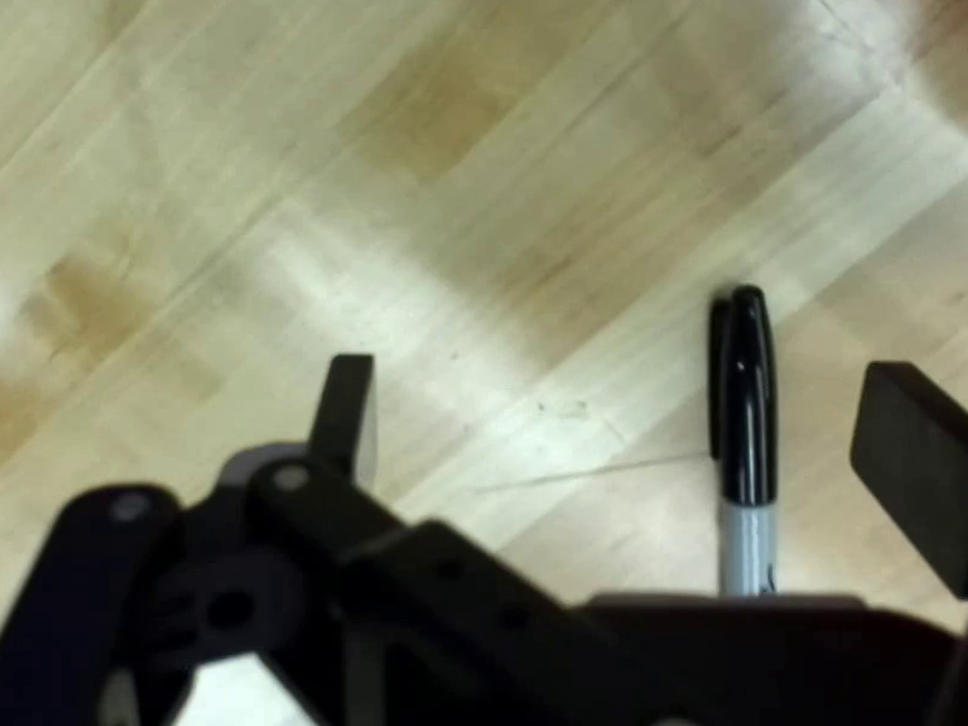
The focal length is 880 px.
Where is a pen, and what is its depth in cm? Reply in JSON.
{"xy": [743, 393], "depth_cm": 20.5}
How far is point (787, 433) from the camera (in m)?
0.21
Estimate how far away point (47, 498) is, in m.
0.26
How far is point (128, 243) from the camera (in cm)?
23.8
